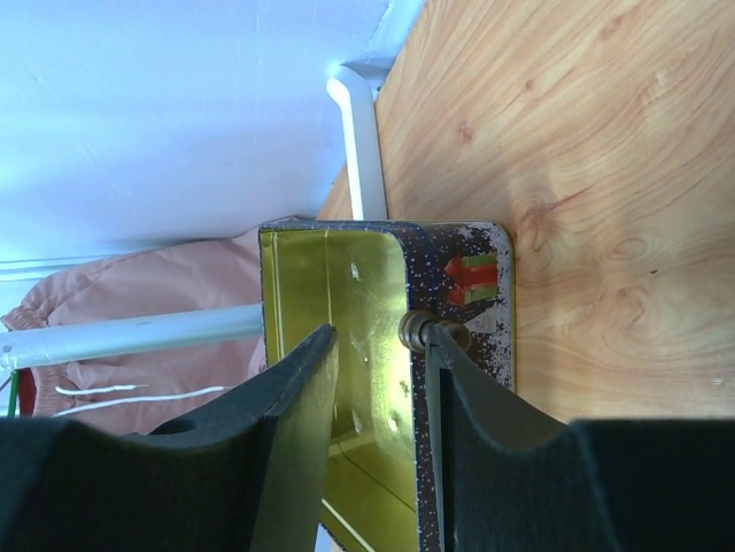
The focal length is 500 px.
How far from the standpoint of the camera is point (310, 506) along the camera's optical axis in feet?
0.342

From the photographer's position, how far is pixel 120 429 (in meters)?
0.674

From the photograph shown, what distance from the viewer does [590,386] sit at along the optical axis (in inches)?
6.52

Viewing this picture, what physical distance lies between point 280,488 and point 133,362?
0.688 m

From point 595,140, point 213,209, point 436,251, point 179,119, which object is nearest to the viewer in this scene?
point 595,140

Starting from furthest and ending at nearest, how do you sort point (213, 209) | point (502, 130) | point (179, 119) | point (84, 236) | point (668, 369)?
point (84, 236) > point (213, 209) > point (179, 119) > point (502, 130) > point (668, 369)

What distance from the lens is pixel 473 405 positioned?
3.25 inches

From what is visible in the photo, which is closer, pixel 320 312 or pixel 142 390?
pixel 320 312

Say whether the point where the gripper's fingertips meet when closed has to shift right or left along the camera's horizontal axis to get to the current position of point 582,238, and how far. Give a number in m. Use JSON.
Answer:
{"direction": "right", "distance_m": 0.069}

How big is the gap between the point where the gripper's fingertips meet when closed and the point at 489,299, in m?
0.070

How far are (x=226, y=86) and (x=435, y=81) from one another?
0.199m

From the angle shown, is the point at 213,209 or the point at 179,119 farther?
the point at 213,209

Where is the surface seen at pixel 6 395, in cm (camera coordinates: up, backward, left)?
(-19.1, -83.0, 57.9)

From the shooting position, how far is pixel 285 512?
0.273ft

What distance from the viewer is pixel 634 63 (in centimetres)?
13.5

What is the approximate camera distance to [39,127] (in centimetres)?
42.3

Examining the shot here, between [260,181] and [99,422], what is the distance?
38.6cm

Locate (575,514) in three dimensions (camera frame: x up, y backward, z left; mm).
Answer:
(-16, -33, -14)

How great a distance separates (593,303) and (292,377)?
110 millimetres

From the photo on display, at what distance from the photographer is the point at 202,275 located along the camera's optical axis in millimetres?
783

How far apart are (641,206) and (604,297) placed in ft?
0.107

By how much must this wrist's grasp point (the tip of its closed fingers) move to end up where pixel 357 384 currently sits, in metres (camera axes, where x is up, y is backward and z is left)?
(-0.054, -0.184, 0.010)

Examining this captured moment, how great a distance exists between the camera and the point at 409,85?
307mm

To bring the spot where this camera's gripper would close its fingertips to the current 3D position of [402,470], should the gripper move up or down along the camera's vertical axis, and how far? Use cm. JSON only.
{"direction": "down", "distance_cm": 9.8}

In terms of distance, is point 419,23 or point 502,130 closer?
point 502,130

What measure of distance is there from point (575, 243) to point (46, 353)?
0.321 metres

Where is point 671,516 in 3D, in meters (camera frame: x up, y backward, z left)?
(-0.014, -0.028, -0.018)
